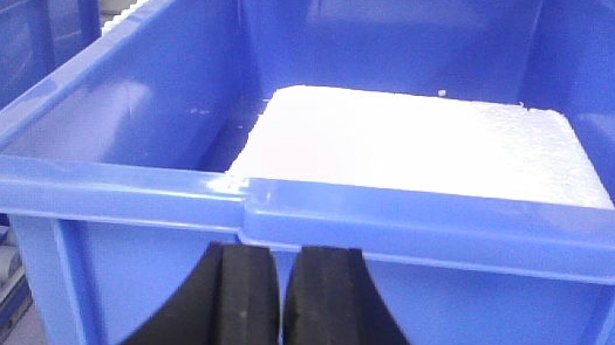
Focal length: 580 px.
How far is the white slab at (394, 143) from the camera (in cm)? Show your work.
Actual size ≈ 24.5 cm
Endpoints: (248, 135), (587, 155)
Apparent size = √((587 − 248)² + (155 − 135)²) = 340 px
Depth = focal length × actual size ÷ apparent size = 580 × 24.5 ÷ 340 = 41.8 cm
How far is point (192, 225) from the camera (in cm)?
19.4
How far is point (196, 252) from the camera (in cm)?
21.7
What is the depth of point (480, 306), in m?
0.214
